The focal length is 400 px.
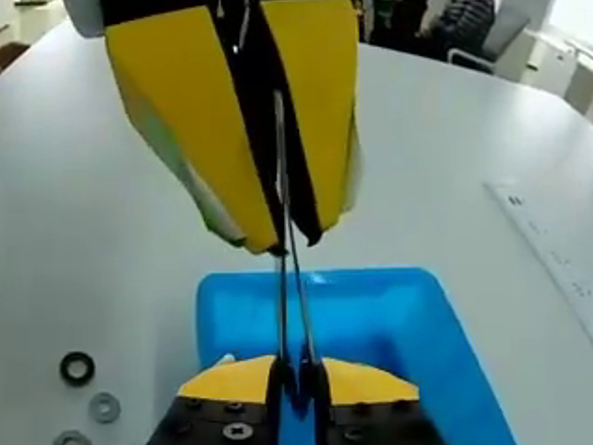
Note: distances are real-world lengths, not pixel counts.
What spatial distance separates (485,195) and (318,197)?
36.1cm

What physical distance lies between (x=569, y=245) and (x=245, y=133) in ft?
1.31

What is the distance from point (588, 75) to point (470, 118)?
2648mm

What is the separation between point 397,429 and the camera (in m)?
0.07

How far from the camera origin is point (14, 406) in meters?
0.14

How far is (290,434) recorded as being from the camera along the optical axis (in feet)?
0.56

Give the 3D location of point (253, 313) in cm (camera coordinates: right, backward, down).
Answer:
(-2.0, -18.3, 4.3)

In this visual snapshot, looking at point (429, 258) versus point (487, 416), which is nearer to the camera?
point (487, 416)

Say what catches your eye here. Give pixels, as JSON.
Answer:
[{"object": "tweezers", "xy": [283, 288]}]

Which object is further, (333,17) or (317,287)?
(317,287)

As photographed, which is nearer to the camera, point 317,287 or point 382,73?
point 317,287

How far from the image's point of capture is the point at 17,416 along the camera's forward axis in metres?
0.14

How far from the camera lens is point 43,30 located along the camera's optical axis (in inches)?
94.75

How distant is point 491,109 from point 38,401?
0.69m

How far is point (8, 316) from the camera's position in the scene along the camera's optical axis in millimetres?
174

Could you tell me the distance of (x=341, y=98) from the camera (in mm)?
70

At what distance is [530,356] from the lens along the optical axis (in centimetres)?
22.9

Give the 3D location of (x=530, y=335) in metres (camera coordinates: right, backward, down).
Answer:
(0.168, -0.243, 0.086)
